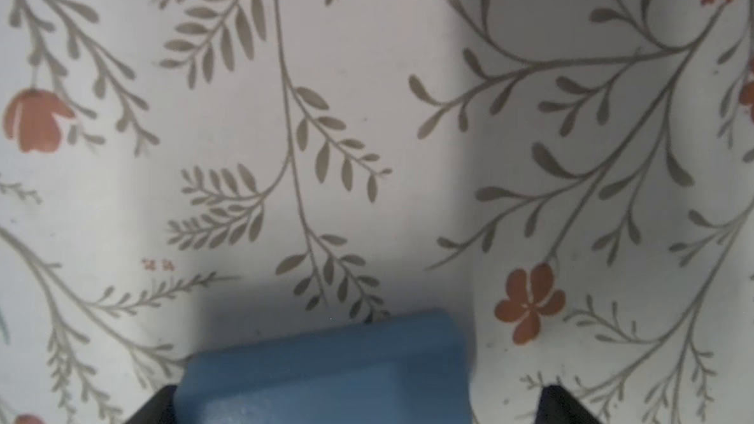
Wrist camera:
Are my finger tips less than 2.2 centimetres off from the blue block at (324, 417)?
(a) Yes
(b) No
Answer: (a) Yes
